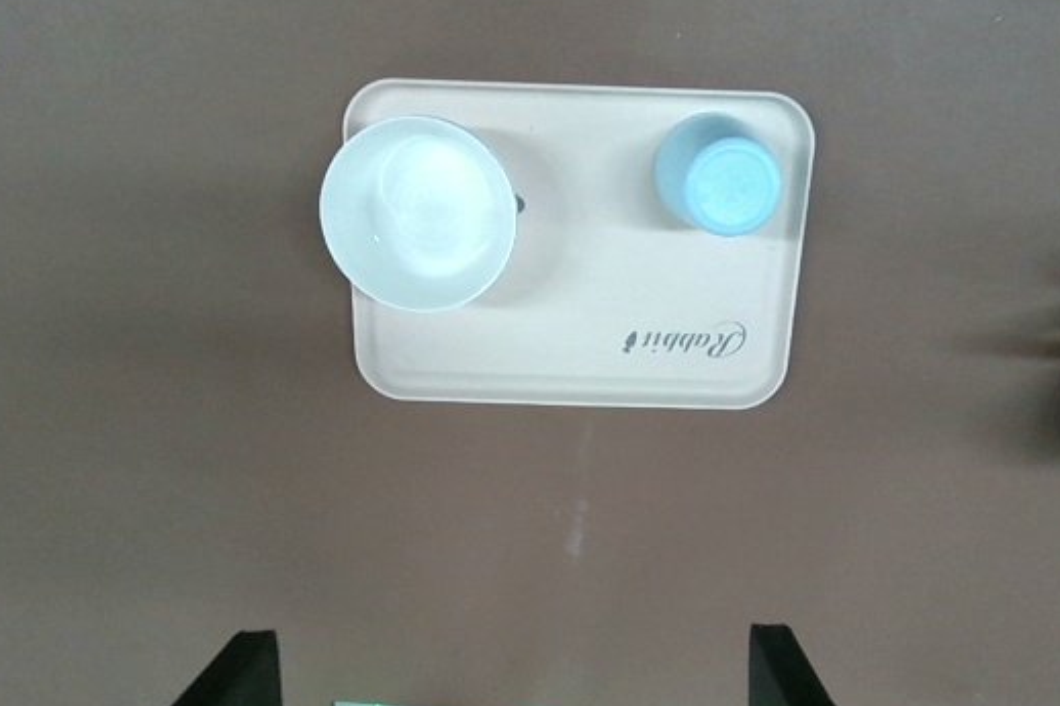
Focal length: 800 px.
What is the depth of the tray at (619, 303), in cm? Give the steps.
Real size ≈ 22.1 cm
Opposite edges: (570, 405), (580, 85)
Size in the image = √((580 - 570)² + (405 - 85)²) = 320 px
Distance = focal length × real size / size in the image = 800 × 22.1 / 320 = 55.2 cm
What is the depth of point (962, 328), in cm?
56.6
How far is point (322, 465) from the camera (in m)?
0.597
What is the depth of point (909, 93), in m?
0.514
